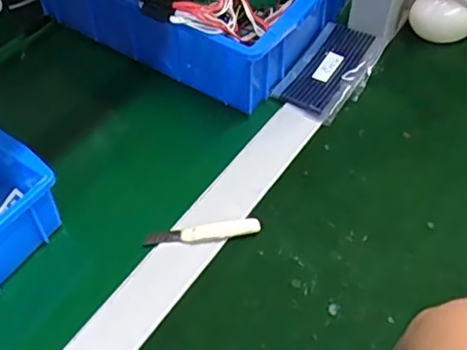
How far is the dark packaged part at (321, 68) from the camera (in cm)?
54.3
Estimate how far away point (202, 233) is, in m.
0.430
